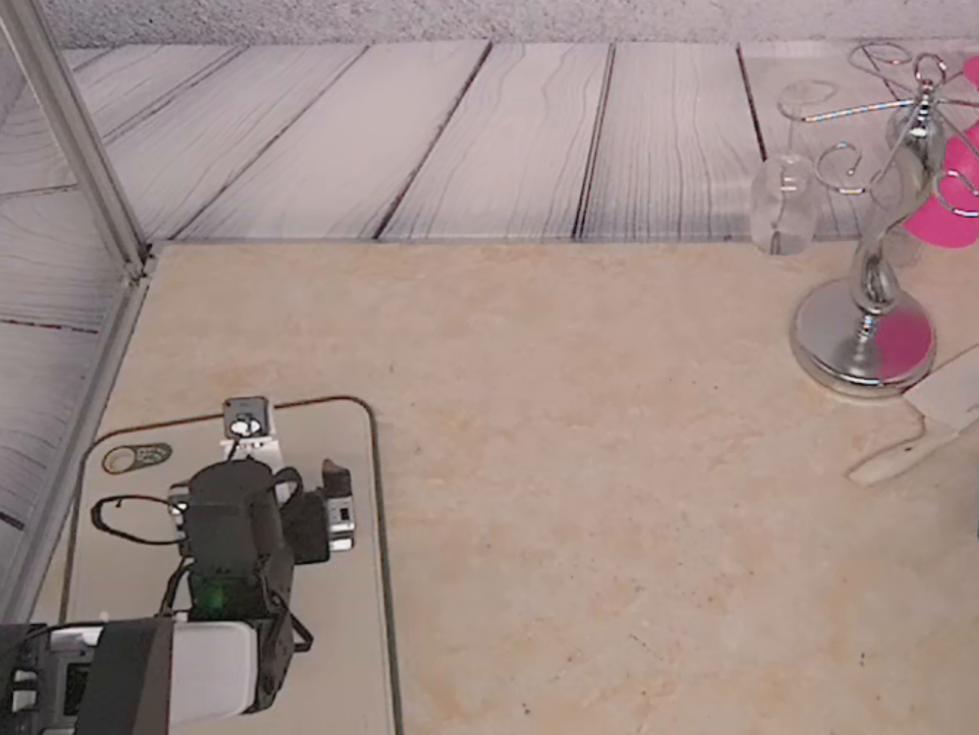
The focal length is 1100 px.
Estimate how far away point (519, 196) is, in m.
1.228
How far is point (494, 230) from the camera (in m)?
1.264
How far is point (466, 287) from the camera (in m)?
1.211
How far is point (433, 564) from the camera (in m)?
0.989
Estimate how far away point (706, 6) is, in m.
1.050
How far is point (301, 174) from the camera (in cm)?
120.2
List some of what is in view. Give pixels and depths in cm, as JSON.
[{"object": "clear plastic cup", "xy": [782, 200], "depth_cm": 108.7}, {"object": "pink plastic cup", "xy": [970, 173], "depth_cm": 102.6}, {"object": "chrome cup holder stand", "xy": [865, 338], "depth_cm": 113.1}]
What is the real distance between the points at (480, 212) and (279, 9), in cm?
30.8
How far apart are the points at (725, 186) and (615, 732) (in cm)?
59.5
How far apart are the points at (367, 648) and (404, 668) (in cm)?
4.1
